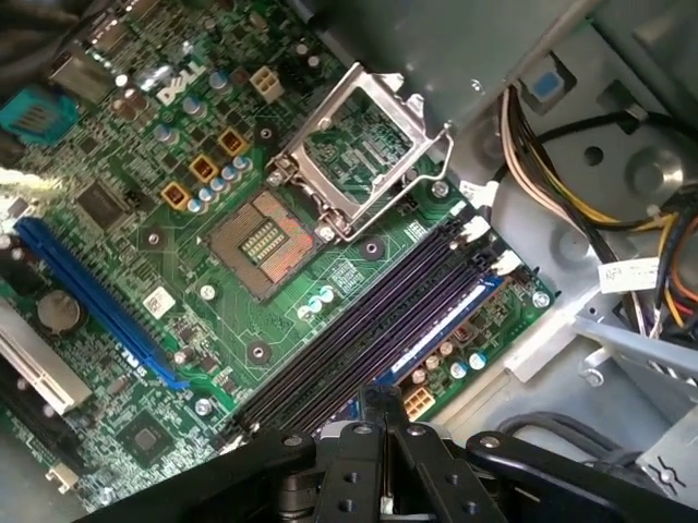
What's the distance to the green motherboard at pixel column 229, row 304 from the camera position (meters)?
The green motherboard at pixel column 229, row 304 lies at roughly 0.211 meters from the camera.
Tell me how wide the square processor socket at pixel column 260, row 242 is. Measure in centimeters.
To grasp the square processor socket at pixel column 260, row 242, the gripper must open about 3.9 centimeters.
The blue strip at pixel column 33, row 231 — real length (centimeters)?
The object referred to as the blue strip at pixel column 33, row 231 is roughly 10.9 centimeters long.
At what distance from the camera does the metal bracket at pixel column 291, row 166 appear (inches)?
The depth of the metal bracket at pixel column 291, row 166 is 8.0 inches.
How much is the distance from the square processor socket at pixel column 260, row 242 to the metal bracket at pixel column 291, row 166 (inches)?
Measured in 3D, the distance from the square processor socket at pixel column 260, row 242 to the metal bracket at pixel column 291, row 166 is 1.6 inches.
